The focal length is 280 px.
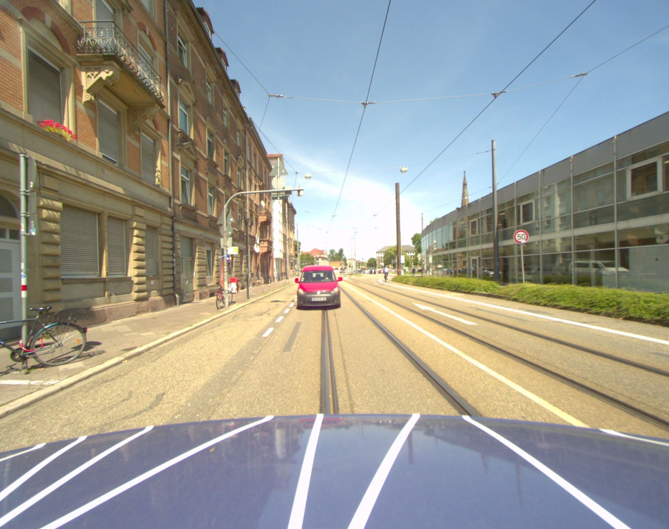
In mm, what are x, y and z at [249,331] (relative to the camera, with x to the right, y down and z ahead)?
(-2456, 1931, 7968)

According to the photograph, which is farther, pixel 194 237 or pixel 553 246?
pixel 553 246

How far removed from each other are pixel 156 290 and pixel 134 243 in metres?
2.35

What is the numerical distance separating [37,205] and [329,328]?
7796mm

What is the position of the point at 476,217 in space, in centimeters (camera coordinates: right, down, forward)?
(1293, -432, 2701)

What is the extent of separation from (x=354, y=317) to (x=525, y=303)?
7.17 metres

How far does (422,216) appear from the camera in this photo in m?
57.4

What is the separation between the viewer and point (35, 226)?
6406 millimetres

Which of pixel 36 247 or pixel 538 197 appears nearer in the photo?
pixel 36 247

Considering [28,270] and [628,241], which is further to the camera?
[628,241]

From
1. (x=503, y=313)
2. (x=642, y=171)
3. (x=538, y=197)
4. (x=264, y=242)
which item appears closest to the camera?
(x=503, y=313)

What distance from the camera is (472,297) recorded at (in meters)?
15.6

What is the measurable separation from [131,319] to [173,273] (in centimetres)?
316

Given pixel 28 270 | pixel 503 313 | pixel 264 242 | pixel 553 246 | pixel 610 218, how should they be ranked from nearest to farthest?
pixel 28 270 → pixel 503 313 → pixel 610 218 → pixel 553 246 → pixel 264 242

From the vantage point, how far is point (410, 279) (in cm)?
2842

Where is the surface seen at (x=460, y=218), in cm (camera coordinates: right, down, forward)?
(1190, -433, 2788)

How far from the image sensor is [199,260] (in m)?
15.0

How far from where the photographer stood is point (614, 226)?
1346 centimetres

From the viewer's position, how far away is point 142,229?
1016cm

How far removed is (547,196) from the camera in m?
17.4

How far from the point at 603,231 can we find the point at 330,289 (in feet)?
43.5

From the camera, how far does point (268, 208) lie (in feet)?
116

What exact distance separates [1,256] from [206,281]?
1012 centimetres
